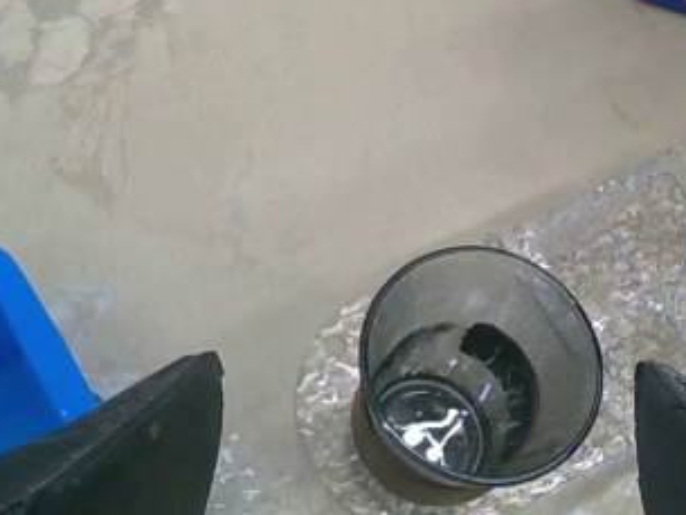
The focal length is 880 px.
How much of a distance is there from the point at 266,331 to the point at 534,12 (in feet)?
0.823

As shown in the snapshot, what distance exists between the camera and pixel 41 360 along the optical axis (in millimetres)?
298

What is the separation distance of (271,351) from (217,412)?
0.245 m

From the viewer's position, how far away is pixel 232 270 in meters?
0.411

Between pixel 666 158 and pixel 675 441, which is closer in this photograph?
pixel 675 441

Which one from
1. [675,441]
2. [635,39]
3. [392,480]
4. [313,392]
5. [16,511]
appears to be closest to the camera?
[16,511]

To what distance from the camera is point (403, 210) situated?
43.5cm

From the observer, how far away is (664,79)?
0.494 meters

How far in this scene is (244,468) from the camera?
37.4cm

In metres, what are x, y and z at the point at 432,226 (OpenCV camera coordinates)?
(0.045, -0.016, 0.433)

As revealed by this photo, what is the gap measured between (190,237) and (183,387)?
0.288m

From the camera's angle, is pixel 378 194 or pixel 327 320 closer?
pixel 327 320

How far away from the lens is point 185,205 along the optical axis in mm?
423

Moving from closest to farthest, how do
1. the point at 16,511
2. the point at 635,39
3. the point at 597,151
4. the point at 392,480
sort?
the point at 16,511 < the point at 392,480 < the point at 597,151 < the point at 635,39

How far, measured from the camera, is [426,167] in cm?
44.7

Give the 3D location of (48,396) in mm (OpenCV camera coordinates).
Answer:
(-92, 44, 295)

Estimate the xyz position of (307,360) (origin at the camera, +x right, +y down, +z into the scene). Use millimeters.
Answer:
(-15, 46, 396)

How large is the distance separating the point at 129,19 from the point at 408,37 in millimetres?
145

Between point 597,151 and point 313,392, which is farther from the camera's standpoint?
point 597,151

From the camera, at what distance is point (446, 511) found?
1.219 feet

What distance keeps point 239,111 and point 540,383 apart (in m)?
0.215

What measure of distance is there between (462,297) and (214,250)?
0.140 m

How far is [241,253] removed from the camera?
0.415 m
